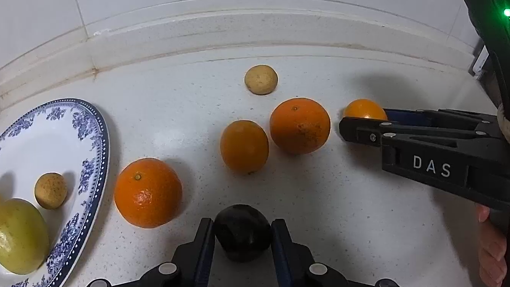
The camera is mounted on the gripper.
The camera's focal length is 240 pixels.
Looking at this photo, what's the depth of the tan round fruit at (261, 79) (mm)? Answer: Approx. 184 mm.
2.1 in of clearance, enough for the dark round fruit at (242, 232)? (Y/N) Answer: Y.
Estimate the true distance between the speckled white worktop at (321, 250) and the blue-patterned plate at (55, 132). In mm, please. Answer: Approx. 242 mm.
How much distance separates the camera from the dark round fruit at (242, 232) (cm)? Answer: Approx. 10.7 cm.
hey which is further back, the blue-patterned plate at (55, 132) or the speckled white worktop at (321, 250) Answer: The blue-patterned plate.
